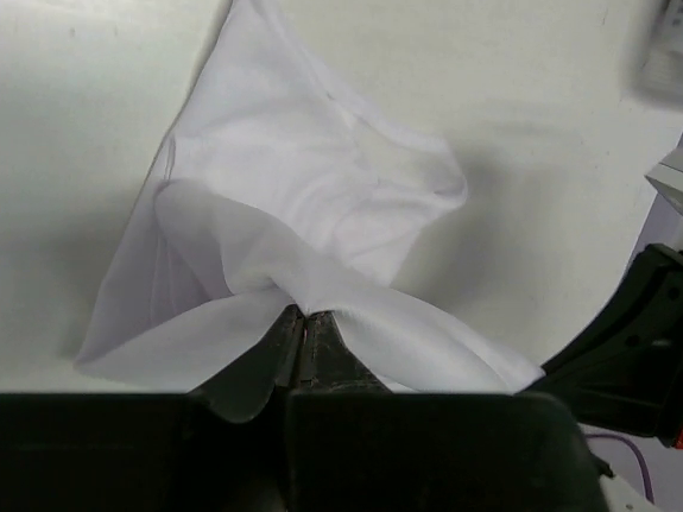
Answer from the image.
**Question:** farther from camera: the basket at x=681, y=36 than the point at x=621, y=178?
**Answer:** no

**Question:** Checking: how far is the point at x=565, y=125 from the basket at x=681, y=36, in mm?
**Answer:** 137 mm

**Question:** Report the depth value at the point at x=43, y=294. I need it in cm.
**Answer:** 24.2 cm

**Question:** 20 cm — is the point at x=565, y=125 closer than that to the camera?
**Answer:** no

